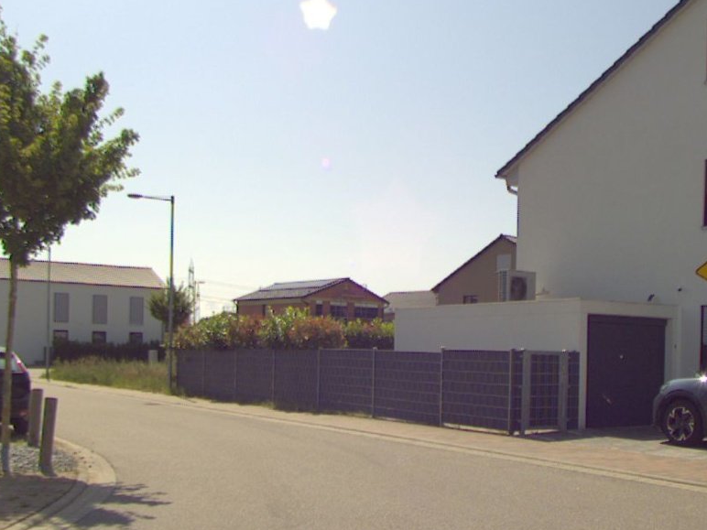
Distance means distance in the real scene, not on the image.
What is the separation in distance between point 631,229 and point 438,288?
48.0 meters

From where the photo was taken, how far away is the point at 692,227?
1862 cm

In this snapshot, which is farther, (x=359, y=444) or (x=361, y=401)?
(x=361, y=401)

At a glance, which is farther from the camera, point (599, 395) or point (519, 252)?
point (519, 252)

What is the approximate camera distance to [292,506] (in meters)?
8.82

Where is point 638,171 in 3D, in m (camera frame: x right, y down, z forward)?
(6.21, -1.93, 19.89)

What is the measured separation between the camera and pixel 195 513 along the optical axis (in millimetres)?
8493

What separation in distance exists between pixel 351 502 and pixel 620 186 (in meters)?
13.4

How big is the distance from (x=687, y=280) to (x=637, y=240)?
157cm

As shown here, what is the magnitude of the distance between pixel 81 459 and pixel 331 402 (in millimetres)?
9749

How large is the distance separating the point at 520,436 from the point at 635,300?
4.39 meters

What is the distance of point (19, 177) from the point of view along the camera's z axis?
461 inches

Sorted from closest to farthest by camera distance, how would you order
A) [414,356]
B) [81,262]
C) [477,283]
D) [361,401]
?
[414,356]
[361,401]
[477,283]
[81,262]

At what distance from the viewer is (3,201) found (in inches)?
480

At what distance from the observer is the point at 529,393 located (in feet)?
52.8

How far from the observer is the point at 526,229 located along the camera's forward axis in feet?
74.4

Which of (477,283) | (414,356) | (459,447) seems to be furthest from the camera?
(477,283)

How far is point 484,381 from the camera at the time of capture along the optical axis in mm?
16691

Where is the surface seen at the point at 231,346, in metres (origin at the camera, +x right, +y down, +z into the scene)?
(-3.55, 2.30, 26.43)

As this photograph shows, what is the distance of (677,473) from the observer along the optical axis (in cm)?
1080

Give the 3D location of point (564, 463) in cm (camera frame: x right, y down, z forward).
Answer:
(284, 256, 1195)

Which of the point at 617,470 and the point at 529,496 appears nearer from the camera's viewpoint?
the point at 529,496

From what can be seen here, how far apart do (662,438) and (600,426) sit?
77.2 inches
